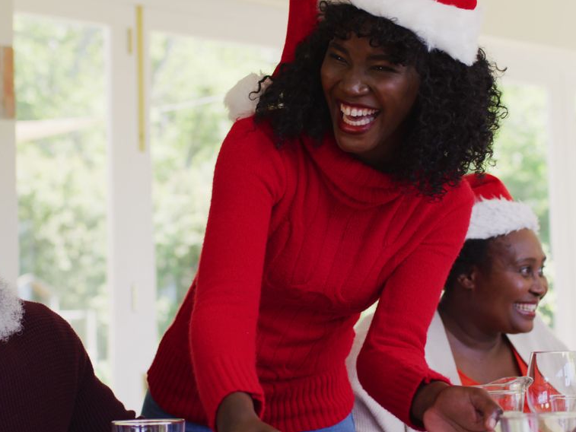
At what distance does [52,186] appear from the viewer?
15.3ft

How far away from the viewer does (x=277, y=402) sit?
5.95 ft

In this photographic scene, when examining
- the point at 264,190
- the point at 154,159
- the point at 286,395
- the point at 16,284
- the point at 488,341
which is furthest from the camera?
the point at 154,159

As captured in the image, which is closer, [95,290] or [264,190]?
[264,190]

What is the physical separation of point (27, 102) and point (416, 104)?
3152 mm

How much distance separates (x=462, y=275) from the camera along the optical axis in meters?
2.70

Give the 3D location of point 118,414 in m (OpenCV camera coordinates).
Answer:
(-0.34, 0.40, 1.87)

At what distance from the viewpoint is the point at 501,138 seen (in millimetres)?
5595

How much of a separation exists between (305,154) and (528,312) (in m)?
1.27

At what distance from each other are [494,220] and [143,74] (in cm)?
204

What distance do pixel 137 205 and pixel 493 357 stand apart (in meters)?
1.96

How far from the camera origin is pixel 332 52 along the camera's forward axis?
5.22ft

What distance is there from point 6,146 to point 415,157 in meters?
2.28

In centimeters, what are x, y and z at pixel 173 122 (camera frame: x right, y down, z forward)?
(-53, -43, 433)

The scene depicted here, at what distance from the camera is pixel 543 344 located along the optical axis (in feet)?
9.23

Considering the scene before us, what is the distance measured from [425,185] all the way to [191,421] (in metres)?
0.62

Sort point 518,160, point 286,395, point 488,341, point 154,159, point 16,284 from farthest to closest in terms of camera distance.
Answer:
1. point 518,160
2. point 154,159
3. point 16,284
4. point 488,341
5. point 286,395

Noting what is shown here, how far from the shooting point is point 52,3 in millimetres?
3937

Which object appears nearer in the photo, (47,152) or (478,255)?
(478,255)

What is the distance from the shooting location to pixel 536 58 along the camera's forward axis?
5662 mm

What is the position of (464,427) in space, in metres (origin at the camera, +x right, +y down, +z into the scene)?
(0.26, 0.32, 1.41)

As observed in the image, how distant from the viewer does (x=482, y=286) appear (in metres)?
2.67

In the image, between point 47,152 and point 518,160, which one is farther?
point 518,160
